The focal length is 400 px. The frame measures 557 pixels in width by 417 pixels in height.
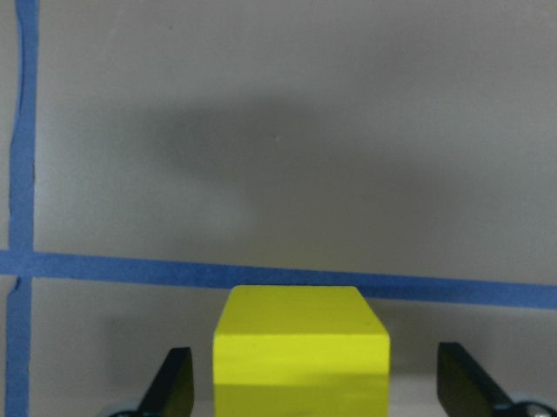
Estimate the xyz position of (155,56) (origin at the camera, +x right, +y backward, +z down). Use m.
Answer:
(-0.051, -0.161, -0.061)

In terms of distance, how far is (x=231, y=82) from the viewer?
16.2 centimetres

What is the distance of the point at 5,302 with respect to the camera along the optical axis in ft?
0.552

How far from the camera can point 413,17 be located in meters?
0.163

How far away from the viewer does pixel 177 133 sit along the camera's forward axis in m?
0.164

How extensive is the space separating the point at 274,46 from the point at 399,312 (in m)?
0.122

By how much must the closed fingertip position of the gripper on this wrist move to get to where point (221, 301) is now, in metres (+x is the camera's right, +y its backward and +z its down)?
(-0.037, -0.009, -0.019)

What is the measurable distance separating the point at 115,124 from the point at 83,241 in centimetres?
5.0

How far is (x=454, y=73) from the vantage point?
16.4 cm

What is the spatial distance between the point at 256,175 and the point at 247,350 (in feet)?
0.240

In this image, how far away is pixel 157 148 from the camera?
16.4cm

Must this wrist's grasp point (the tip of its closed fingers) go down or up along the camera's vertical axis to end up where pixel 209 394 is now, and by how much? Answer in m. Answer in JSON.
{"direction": "down", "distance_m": 0.022}

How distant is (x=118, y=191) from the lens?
0.165 meters

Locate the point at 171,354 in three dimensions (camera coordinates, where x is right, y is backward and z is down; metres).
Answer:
(-0.038, -0.138, 0.051)

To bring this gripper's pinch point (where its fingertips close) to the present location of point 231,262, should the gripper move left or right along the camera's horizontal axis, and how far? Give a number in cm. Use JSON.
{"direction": "left", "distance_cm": 3.3}

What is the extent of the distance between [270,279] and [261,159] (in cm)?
5.0

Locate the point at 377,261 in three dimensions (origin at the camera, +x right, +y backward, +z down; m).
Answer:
(0.040, -0.169, 0.023)

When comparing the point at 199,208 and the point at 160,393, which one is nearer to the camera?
the point at 160,393

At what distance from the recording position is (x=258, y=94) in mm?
163

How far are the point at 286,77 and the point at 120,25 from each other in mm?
69

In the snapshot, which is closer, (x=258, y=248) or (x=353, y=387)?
(x=353, y=387)

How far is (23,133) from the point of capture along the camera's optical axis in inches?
6.41

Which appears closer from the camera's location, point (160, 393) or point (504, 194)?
point (160, 393)

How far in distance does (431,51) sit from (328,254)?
0.093 m

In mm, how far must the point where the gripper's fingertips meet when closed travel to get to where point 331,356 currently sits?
44
